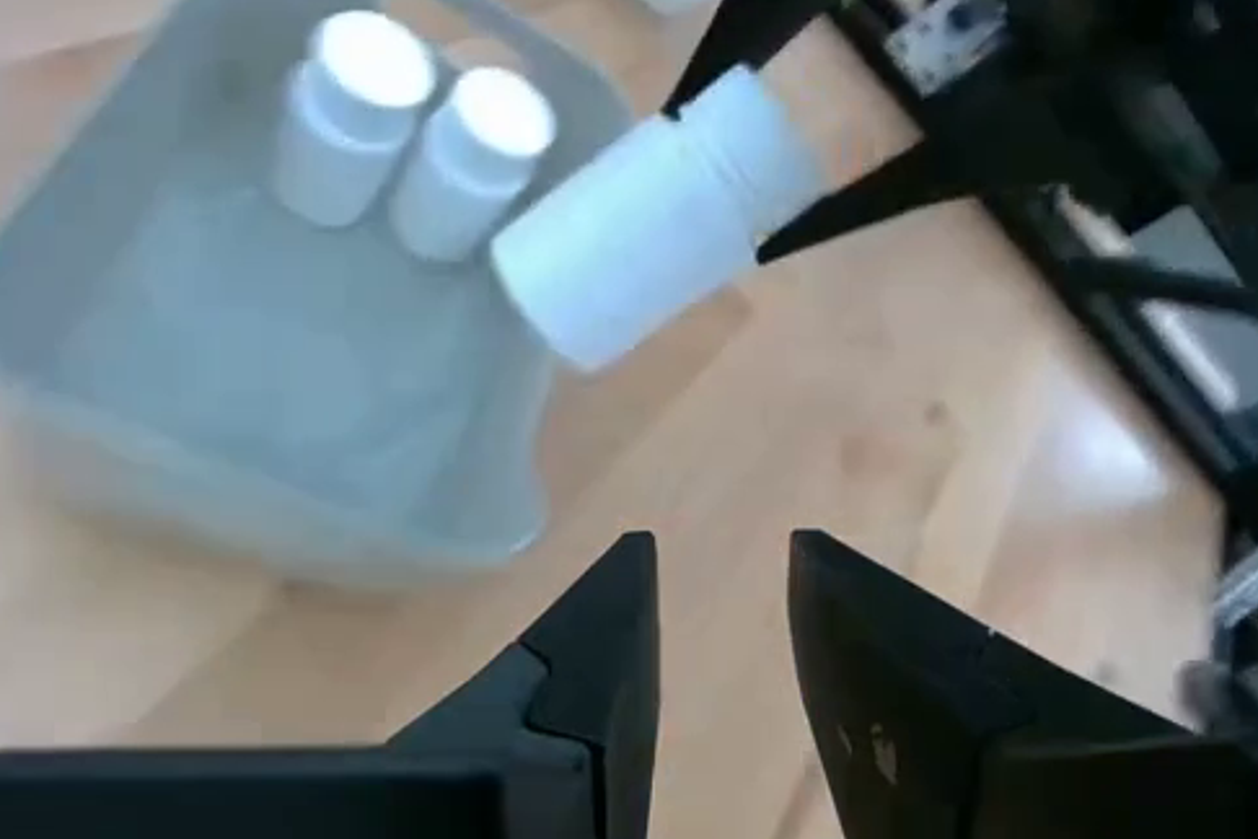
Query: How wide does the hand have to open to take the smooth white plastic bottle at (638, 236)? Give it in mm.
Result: roughly 37 millimeters
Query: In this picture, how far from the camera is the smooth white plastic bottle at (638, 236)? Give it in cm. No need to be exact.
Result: roughly 18 centimeters
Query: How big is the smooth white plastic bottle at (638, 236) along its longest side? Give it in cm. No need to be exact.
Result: roughly 7 centimeters
